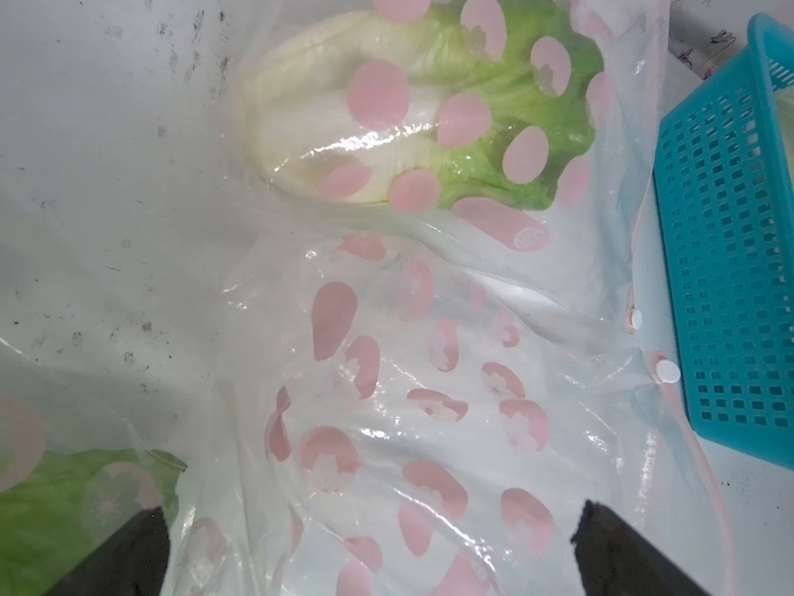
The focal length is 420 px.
For the bag @ (447, 83), what's the left/right correction for the gripper?
0.031 m right

How far in front of the end effector tip, along its axis, is the bag @ (447, 83)?
0.136 m

